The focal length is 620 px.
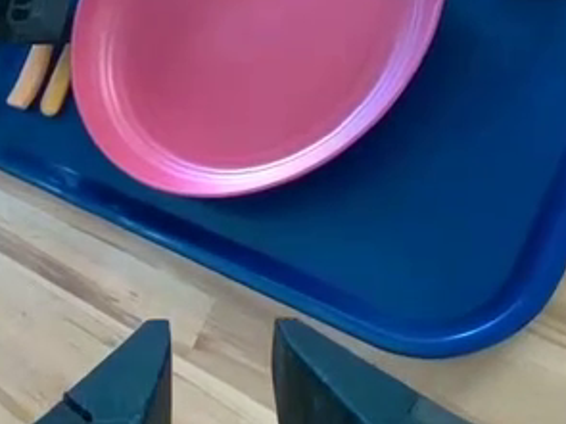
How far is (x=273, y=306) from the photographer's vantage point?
1.265ft

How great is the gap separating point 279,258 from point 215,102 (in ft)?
0.375

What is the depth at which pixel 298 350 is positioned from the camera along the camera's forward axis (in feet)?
0.302

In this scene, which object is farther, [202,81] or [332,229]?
[202,81]

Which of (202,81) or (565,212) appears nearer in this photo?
(565,212)

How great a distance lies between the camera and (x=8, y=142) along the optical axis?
0.482 meters

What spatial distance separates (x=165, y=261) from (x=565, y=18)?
0.272 metres

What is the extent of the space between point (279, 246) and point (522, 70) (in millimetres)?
167

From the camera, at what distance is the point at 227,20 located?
0.432m

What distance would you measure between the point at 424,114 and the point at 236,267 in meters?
0.142

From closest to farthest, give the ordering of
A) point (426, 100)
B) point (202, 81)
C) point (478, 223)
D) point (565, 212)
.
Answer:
1. point (565, 212)
2. point (478, 223)
3. point (426, 100)
4. point (202, 81)

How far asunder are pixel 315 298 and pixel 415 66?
137 mm

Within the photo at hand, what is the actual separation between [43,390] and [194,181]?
0.624 ft

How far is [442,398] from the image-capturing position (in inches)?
13.61

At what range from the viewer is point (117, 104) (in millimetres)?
433

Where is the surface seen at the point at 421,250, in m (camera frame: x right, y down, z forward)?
(0.075, 0.022, 0.366)

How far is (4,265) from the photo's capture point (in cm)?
45.8

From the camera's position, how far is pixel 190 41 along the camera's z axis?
0.437m

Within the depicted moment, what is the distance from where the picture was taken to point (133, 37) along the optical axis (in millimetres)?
446

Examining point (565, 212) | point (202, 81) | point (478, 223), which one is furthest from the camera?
point (202, 81)

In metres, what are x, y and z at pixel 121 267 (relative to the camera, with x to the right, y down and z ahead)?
(-0.114, 0.039, 0.424)

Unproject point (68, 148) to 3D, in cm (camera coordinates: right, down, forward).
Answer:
(-16.6, -4.9, 46.2)
